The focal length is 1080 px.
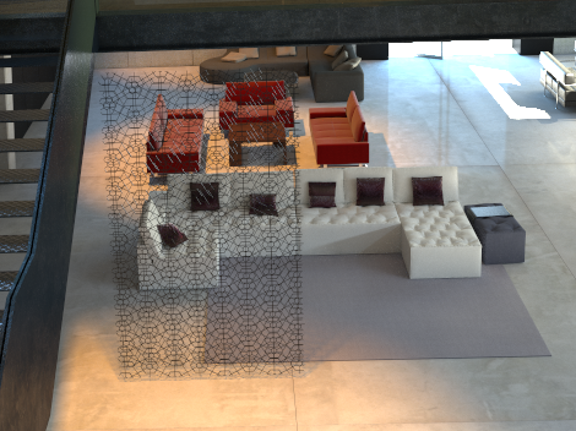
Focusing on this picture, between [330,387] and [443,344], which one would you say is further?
[443,344]

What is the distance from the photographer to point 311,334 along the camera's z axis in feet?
39.6

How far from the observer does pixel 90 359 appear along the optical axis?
11.6 m

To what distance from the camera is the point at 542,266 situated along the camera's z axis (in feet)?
44.7

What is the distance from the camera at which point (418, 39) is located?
997 cm

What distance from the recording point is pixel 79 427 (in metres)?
10.5

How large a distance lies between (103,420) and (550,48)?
1561 centimetres

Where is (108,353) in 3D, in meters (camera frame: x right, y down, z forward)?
(-1.94, 1.48, 11.74)

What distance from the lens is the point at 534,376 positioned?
444 inches

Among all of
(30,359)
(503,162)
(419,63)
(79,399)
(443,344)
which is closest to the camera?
(30,359)

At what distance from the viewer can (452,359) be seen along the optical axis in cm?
1159

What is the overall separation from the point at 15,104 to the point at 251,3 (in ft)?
16.1

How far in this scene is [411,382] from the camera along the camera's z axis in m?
11.2

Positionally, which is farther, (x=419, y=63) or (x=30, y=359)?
(x=419, y=63)

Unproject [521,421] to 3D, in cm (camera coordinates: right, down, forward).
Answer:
(217, 191, 1054)

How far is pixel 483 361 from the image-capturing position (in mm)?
11544

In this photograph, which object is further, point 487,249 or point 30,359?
point 487,249

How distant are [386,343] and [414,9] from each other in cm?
382

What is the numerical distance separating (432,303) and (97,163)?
6852mm

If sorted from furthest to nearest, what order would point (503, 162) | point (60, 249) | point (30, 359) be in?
point (503, 162) > point (60, 249) > point (30, 359)

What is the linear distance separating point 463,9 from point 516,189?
6478 mm

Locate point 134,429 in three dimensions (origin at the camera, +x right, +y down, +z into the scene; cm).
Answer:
(-147, 202, 1044)

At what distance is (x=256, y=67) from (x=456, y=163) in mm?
6166
